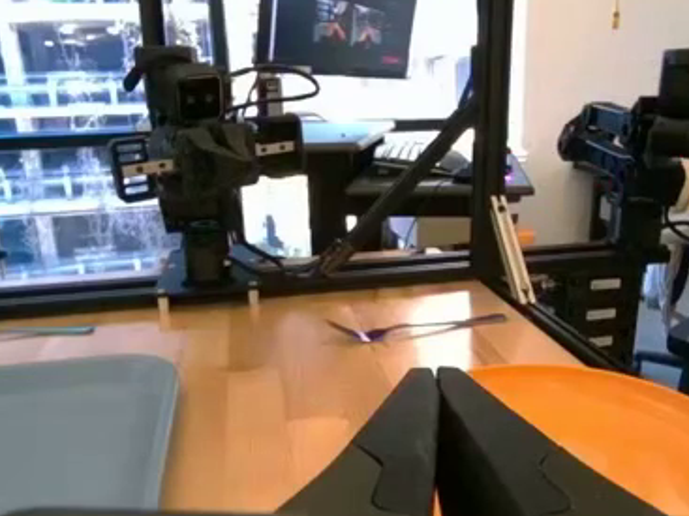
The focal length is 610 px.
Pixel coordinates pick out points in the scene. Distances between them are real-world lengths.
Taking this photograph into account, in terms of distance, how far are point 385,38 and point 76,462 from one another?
1.19 m

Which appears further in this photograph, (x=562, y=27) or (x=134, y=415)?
(x=562, y=27)

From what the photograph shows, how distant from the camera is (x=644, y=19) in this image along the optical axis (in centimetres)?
307.0

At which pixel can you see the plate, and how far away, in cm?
(650, 460), 38.3 cm

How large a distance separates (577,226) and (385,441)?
3.43 meters

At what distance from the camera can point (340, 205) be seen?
1197mm

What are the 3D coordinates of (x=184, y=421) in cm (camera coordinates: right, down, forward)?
(-12.6, 13.0, 48.2)

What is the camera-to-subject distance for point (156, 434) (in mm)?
424

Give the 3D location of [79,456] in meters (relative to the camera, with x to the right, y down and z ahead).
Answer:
(-0.189, 0.143, 0.436)

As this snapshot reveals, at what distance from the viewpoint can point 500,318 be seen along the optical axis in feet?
2.30

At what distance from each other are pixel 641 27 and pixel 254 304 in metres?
3.09

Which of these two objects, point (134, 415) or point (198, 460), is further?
point (134, 415)

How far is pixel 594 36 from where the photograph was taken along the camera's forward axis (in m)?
3.05

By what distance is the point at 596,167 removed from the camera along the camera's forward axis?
0.94m

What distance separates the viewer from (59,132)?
127.58 inches

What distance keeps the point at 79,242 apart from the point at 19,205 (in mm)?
343

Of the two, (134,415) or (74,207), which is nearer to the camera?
(134,415)

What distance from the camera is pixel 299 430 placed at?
1.509ft
